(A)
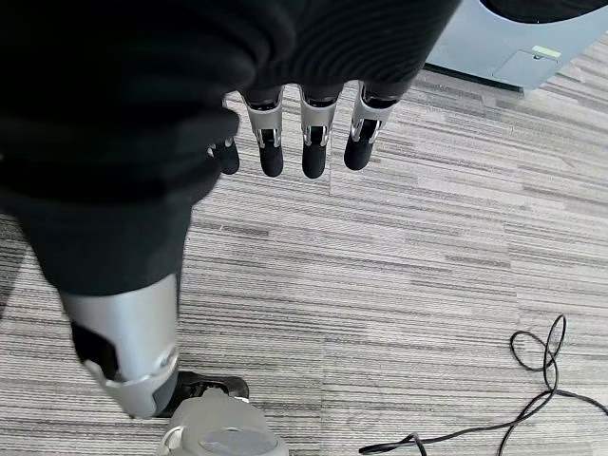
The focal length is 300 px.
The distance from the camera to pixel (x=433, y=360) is six hundred three millimetres.
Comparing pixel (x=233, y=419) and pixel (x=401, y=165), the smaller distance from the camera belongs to pixel (x=233, y=419).
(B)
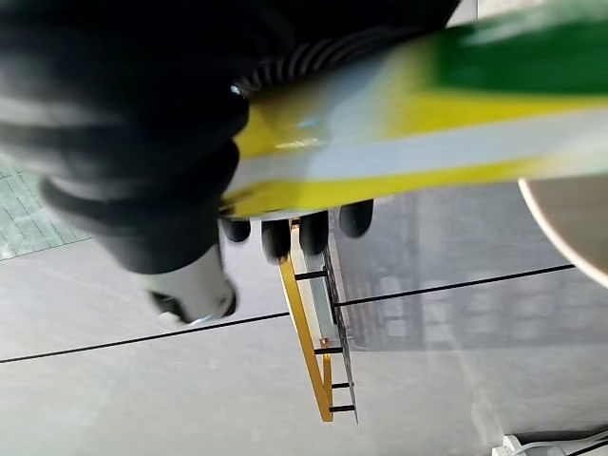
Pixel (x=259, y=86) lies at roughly one hundred sixteen millimetres from the camera.
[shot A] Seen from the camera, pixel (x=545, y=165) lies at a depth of eight hundred forty-three millimetres.
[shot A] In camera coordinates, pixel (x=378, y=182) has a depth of seven hundred fourteen millimetres.
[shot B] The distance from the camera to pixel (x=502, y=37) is eighty-two millimetres.
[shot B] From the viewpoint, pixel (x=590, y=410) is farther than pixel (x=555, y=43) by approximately five hundred seventeen millimetres.
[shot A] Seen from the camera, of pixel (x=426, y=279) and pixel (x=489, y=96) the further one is pixel (x=489, y=96).
